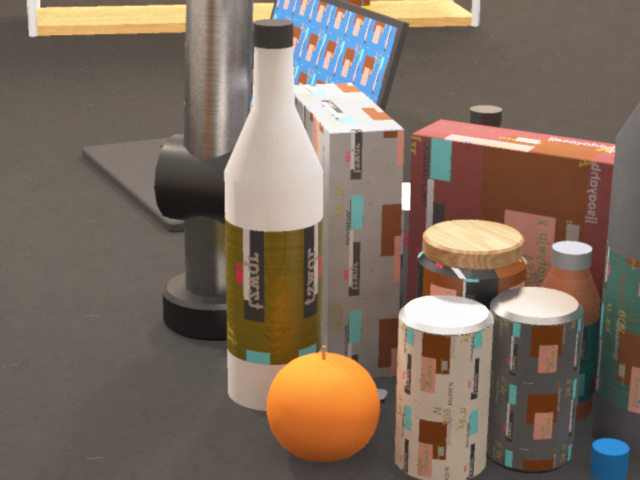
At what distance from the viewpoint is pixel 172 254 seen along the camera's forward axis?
1.410 metres

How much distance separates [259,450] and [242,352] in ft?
0.290

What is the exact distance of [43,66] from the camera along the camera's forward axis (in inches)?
89.46

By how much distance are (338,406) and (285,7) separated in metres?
0.929

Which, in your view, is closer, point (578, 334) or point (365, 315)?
point (578, 334)

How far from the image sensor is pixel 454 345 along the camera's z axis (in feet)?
3.027

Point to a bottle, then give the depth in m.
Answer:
(272, 228), 1.021 m

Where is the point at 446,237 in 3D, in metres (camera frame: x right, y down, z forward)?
(0.094, -0.002, 1.011)

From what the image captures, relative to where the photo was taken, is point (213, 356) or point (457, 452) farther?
point (213, 356)

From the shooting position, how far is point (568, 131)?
6.222 feet

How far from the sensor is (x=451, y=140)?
1105mm

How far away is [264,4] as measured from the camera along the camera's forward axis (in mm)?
2767

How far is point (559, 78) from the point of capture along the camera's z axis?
7.272ft

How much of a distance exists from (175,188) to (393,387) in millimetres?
255

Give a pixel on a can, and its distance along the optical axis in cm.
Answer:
(533,379), 95.1 cm

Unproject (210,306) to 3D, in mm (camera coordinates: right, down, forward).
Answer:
(-96, 58, 1188)

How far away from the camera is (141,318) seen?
124.8 cm

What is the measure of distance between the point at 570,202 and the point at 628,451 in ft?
0.680

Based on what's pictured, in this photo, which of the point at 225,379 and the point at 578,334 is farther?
the point at 225,379
